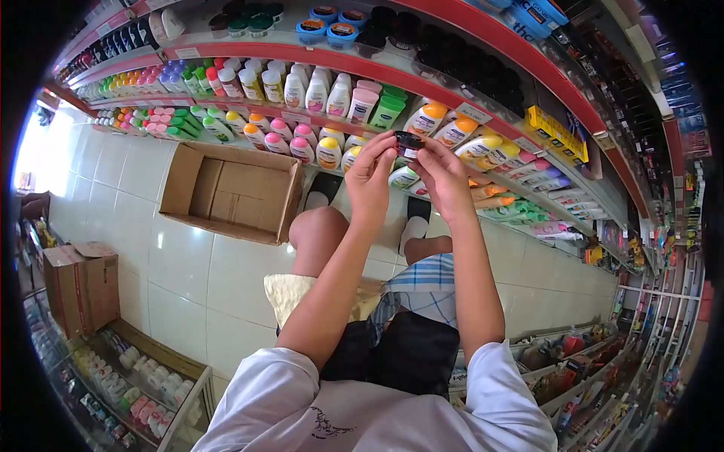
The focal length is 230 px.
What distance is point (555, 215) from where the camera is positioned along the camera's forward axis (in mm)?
802

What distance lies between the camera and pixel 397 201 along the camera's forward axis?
1023mm

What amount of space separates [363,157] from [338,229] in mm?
136

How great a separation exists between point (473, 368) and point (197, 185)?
1075mm

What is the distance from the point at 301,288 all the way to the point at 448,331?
30.1cm

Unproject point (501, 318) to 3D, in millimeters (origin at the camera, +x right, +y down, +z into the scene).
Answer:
(235, 159, 333)

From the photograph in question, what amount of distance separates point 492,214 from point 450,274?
2.164 feet

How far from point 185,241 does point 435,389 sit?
2.53 m

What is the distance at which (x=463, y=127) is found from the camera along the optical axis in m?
0.46

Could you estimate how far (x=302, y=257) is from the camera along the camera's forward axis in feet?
1.30

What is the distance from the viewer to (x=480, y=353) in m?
0.31

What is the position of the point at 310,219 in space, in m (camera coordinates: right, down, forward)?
(-0.105, -0.015, 0.427)

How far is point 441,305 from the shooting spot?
420 mm

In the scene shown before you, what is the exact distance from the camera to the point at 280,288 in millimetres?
384

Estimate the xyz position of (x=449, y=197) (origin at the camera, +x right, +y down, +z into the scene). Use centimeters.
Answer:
(11.9, -4.3, 31.7)

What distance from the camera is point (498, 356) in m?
0.27

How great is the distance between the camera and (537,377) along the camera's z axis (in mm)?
711
